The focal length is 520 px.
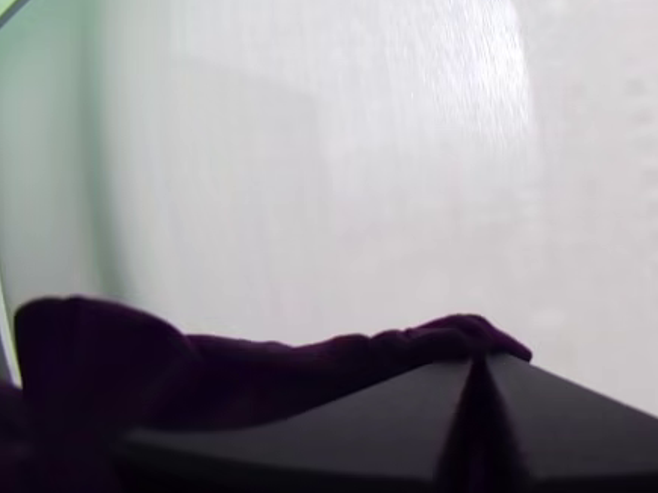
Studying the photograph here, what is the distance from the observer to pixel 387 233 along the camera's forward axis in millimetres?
633

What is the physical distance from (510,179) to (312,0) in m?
0.354

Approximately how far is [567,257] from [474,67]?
246 millimetres

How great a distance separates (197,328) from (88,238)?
11.92 inches

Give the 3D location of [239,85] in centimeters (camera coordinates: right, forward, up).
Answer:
(-13.5, 70.9, 22.2)

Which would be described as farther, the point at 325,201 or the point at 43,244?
the point at 43,244

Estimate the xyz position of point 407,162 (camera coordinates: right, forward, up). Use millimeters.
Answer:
(92, 609, 100)

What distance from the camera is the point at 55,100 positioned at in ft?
3.034

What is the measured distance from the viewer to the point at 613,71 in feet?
1.592

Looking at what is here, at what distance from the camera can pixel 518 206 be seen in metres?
0.556

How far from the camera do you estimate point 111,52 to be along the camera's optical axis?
0.832m

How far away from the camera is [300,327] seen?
0.709m

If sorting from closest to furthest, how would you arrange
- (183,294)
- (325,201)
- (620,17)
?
(620,17)
(325,201)
(183,294)

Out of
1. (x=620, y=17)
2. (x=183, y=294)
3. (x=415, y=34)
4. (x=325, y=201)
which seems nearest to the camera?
(x=620, y=17)

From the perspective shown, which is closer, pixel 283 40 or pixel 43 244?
pixel 283 40

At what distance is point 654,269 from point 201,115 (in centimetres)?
64.5

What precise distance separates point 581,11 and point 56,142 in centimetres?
94.5

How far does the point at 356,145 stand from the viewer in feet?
2.090

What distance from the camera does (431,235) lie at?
1.991 ft

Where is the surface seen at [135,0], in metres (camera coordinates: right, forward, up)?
(-0.366, 0.796, 0.408)

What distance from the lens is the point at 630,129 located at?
48.7 centimetres

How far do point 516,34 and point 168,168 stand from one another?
1.784ft

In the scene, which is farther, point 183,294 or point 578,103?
point 183,294
